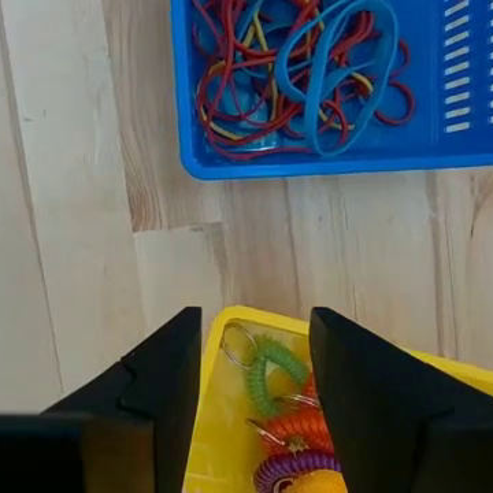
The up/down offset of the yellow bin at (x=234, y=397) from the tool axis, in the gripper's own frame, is 95 mm down.
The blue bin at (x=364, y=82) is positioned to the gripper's right.
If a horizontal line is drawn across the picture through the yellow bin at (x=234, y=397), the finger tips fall above it.
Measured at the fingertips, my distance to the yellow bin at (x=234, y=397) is 130 mm.
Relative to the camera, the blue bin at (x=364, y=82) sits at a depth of 211 mm.
